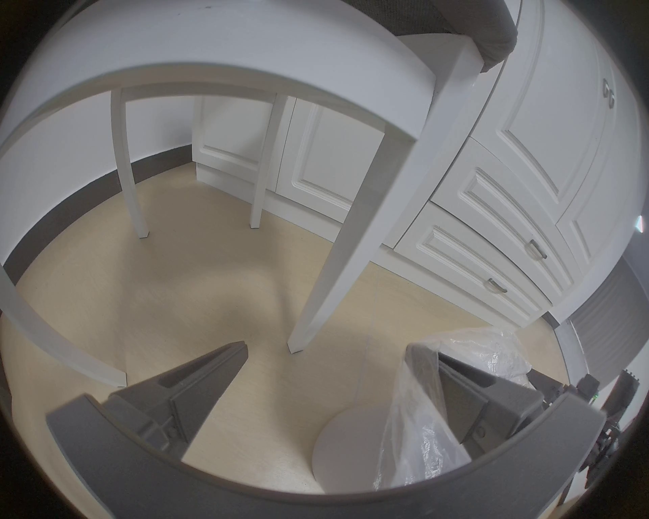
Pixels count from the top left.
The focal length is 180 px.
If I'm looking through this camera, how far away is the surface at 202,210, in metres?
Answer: 0.485
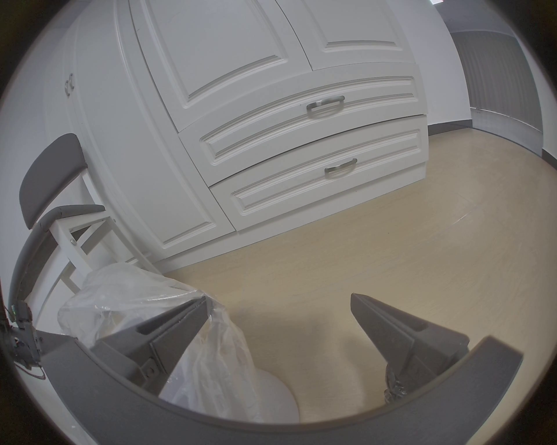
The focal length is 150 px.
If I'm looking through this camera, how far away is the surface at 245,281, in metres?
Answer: 0.433
